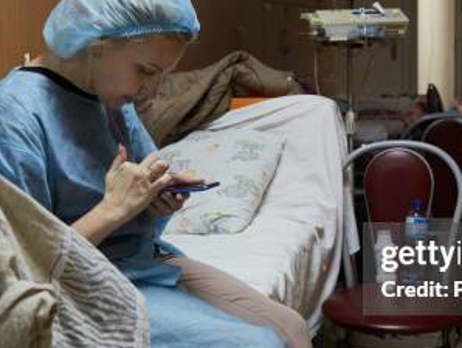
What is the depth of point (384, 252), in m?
2.371
